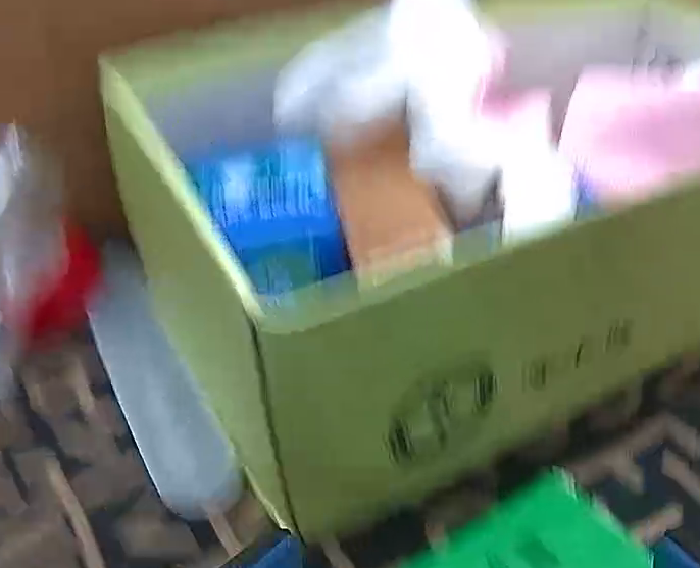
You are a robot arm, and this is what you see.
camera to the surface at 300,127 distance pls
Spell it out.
twenty-eight centimetres
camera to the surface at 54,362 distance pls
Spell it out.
twenty-eight centimetres
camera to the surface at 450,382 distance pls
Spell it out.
twenty centimetres
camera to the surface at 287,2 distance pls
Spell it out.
thirty centimetres
